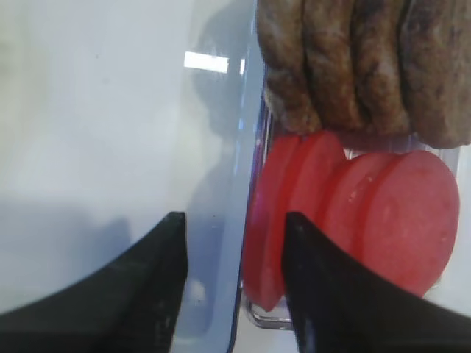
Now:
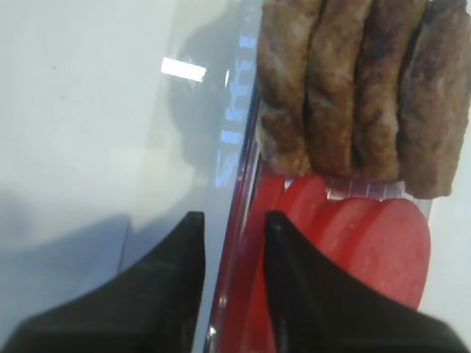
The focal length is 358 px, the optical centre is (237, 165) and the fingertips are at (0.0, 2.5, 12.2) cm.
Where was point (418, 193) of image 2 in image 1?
[432, 142]
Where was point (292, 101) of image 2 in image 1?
[290, 60]
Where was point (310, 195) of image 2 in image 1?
[324, 150]
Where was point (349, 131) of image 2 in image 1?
[350, 84]
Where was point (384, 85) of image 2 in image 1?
[378, 38]
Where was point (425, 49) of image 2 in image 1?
[420, 2]
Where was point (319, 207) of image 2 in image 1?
[335, 162]
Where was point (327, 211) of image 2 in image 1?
[343, 165]
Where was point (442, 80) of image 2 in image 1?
[439, 28]
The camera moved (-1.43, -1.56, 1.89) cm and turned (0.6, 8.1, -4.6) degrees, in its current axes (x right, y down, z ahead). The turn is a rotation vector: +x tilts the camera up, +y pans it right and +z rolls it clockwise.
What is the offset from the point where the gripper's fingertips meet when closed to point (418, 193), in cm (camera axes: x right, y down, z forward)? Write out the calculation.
Same point in image 1: (432, 142)
Lens distortion: small
Without the rotation = (432, 142) rotated by (-0.6, -8.1, 4.6) degrees = (372, 160)
Shift in x = 372 - 418 = -46 px
Pixels from centre = 372 - 237 = 135 px
Depth = (focal length * move right - pixels from centre * move ahead) / shift = (358 * (-1.43) - 135 * 1.89) / (-46) = (-511.94 - 255.15) / (-46) = -767.09 / (-46) = 16.7 cm
Right of the camera = (x - centre x) * depth / focal length = (418 - 237) * 16.7 / 358 = 8.4 cm
Down from the camera = (y - centre y) * depth / focal length = (193 - 165) * 16.7 / 358 = 1.3 cm
From the fingertips = (right, down, depth) - fingertips = (8.4, 1.3, 16.7) - (0.0, 2.5, 12.2) = (8.4, -1.2, 4.5) cm
If I closed now, would that point be between the fingertips? no
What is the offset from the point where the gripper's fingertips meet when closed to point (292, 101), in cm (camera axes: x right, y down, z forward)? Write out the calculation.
Same point in image 1: (290, 60)
Lens distortion: small
Without the rotation = (290, 60) rotated by (-0.6, -8.1, 4.6) degrees = (247, 68)
Shift in x = 247 - 292 = -45 px
Pixels from centre = 247 - 237 = 10 px
Depth = (focal length * move right - pixels from centre * move ahead) / shift = (358 * (-1.43) - 10 * 1.89) / (-45) = (-511.94 - 18.9) / (-45) = -530.84 / (-45) = 11.8 cm
Right of the camera = (x - centre x) * depth / focal length = (292 - 237) * 11.8 / 358 = 1.8 cm
Down from the camera = (y - centre y) * depth / focal length = (101 - 165) * 11.8 / 358 = -2.1 cm
From the fingertips = (right, down, depth) - fingertips = (1.8, -2.1, 11.8) - (0.0, 2.5, 12.2) = (1.8, -4.6, -0.4) cm
If I closed now, would that point be between the fingertips? no
